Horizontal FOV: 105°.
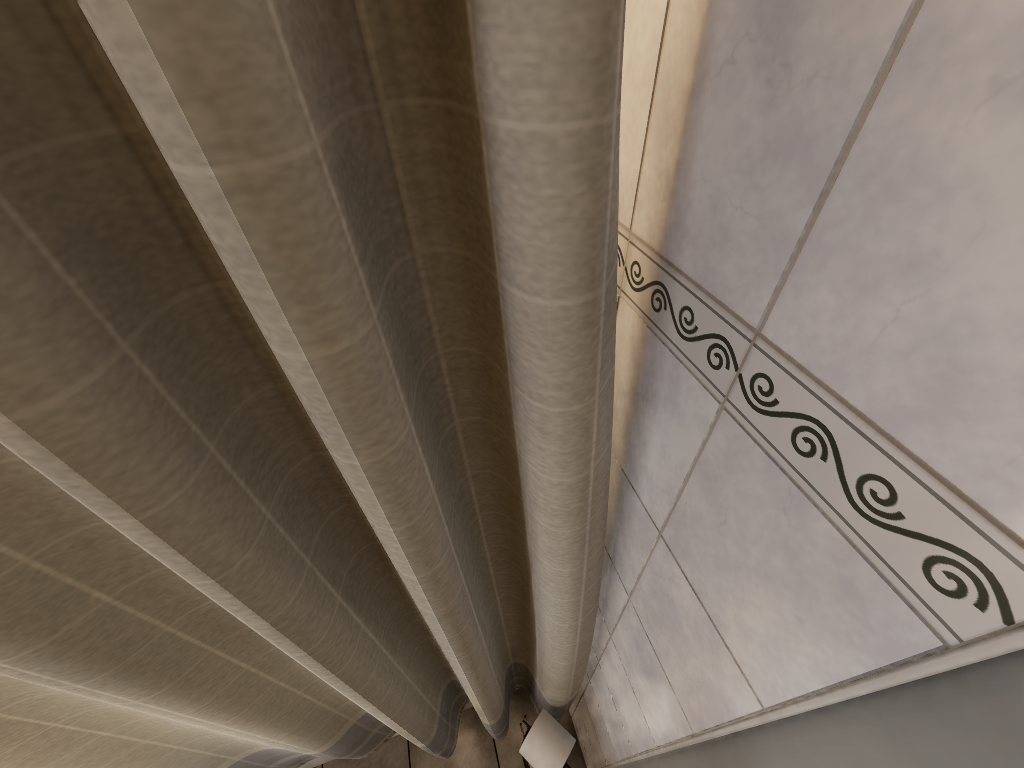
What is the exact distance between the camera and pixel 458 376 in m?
0.436

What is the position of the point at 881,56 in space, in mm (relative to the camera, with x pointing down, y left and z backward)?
(-123, -139, -148)

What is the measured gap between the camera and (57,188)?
0.751 feet

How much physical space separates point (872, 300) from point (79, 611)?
0.737 meters

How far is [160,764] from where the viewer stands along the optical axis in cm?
83.1

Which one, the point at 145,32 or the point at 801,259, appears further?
the point at 801,259

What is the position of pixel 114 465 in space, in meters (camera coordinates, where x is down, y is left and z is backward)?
(0.054, 0.264, -0.262)

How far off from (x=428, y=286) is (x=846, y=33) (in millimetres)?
297

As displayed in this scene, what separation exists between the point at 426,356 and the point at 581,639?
0.669 meters

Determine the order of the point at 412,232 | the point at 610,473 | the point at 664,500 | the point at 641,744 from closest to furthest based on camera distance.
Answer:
the point at 412,232, the point at 664,500, the point at 610,473, the point at 641,744

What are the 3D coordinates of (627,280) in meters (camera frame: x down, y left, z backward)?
(-0.095, -0.106, -0.362)

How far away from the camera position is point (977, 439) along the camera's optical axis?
0.147 m

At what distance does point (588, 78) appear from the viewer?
0.645 feet

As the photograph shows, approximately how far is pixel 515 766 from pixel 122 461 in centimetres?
174.1

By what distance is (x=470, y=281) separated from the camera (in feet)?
1.152

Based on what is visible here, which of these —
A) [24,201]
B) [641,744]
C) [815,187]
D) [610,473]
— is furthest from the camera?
[641,744]

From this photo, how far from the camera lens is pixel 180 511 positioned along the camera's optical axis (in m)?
0.308

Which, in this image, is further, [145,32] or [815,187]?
[815,187]

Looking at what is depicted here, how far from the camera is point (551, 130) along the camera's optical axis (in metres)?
0.209

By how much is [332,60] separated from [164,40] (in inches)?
4.25

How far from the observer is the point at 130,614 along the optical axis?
0.476 m

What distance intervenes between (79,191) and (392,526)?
0.325m

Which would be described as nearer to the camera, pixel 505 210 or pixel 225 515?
pixel 505 210
